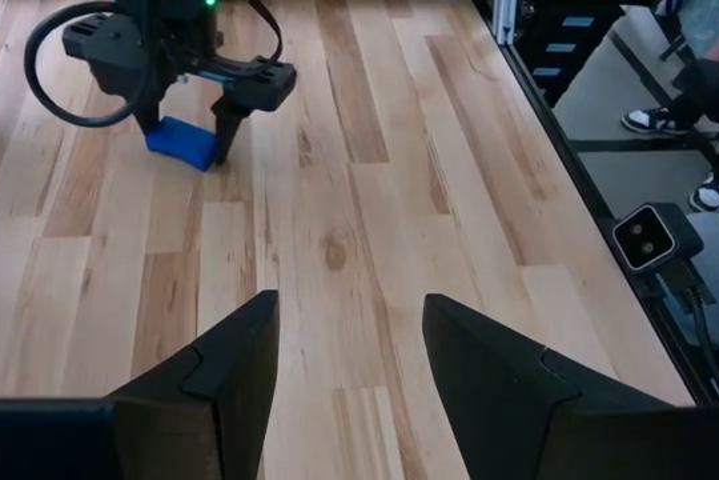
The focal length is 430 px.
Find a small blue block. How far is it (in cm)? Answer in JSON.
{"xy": [181, 140], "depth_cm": 38.8}
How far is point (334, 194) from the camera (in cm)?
39.2
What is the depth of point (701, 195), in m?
1.598
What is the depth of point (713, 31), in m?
1.941
